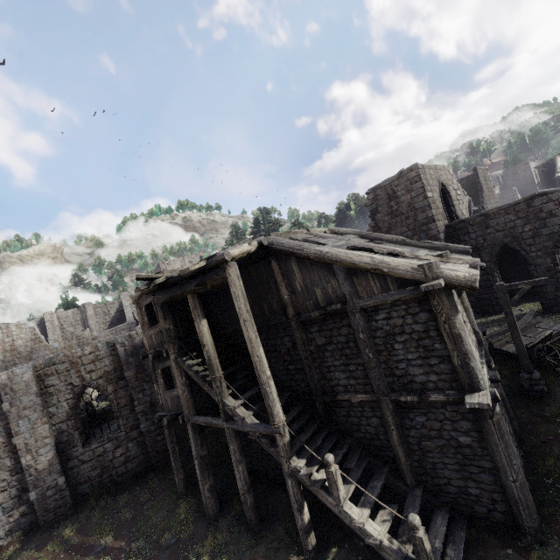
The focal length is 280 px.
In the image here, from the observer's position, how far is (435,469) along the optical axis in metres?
7.95

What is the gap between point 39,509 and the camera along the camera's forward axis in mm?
13109

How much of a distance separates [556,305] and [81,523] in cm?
2684

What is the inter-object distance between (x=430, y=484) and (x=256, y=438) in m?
5.22

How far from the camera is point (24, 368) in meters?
13.6

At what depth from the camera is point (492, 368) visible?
9.01 metres

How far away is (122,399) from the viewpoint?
15477mm

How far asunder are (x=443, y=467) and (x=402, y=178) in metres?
17.7

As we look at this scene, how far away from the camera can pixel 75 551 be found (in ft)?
38.0

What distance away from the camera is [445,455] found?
7723 mm

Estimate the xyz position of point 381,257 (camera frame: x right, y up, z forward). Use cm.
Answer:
(294, 64, 807)

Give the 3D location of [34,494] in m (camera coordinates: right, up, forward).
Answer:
(-11.48, -10.05, 13.09)

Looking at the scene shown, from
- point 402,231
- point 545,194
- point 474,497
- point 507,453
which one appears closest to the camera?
point 507,453

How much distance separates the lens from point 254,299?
36.8 ft

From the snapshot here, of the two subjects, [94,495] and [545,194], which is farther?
[545,194]

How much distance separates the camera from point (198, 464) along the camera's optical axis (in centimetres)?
1108

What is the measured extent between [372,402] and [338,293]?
355 centimetres

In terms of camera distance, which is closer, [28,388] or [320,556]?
[320,556]

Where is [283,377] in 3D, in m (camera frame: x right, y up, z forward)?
(0.12, -3.80, 10.91)

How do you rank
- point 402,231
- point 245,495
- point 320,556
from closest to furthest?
point 320,556 → point 245,495 → point 402,231

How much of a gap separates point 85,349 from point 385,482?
15387 millimetres

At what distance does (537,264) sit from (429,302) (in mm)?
14018

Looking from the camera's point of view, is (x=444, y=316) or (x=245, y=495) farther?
(x=245, y=495)
